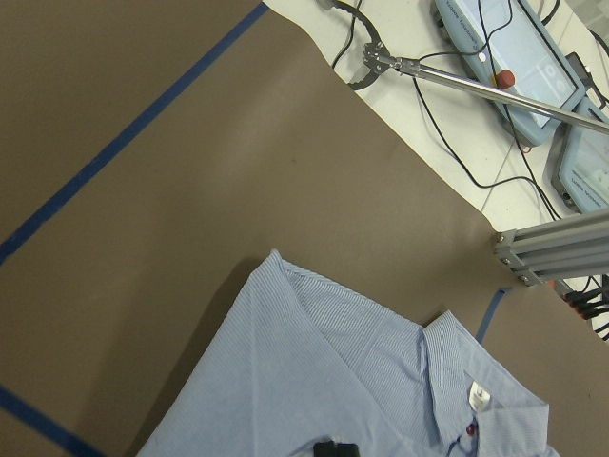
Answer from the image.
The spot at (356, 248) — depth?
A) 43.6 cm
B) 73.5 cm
A
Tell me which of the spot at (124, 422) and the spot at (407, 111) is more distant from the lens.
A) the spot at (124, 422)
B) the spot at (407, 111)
B
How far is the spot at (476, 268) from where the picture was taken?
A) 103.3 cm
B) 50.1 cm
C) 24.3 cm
B
